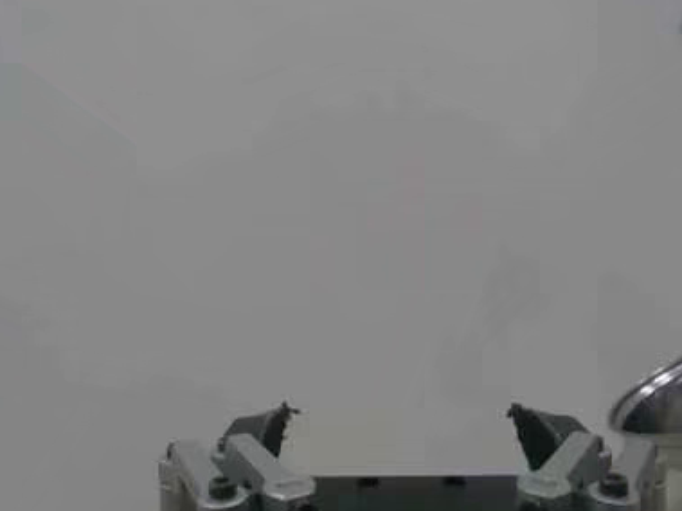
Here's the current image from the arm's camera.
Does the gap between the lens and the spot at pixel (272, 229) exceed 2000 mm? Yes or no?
No
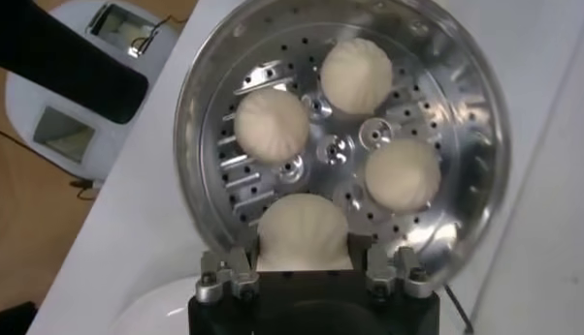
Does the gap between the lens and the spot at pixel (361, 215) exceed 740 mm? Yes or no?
No
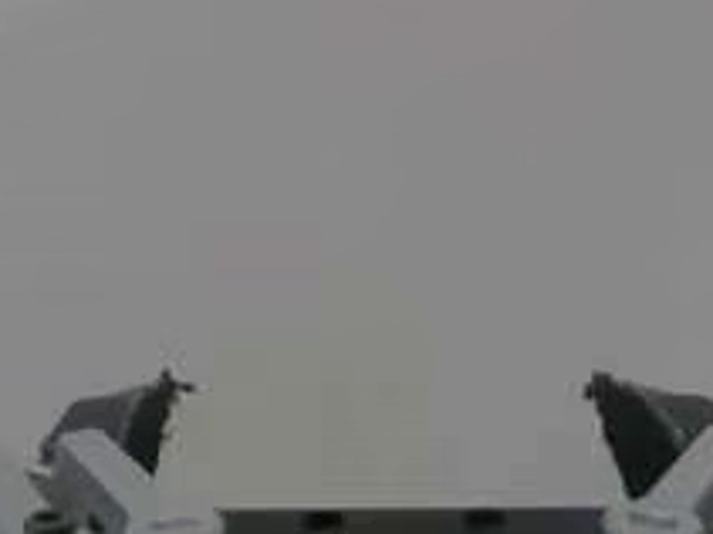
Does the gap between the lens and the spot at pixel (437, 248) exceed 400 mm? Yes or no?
Yes
